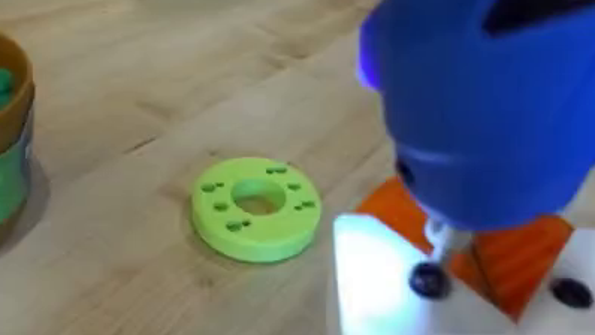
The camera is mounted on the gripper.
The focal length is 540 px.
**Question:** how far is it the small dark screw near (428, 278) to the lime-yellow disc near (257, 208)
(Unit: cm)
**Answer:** 28.7

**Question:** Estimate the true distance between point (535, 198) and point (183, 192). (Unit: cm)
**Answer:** 32.3

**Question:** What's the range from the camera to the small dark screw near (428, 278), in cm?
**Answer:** 9.7

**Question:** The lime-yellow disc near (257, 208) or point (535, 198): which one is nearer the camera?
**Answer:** point (535, 198)

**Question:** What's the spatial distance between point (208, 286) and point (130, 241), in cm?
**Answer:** 5.8

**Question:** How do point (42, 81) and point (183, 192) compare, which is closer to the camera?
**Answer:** point (183, 192)

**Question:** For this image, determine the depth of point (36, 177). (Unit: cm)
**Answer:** 37.0

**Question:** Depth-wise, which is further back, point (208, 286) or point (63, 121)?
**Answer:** point (63, 121)

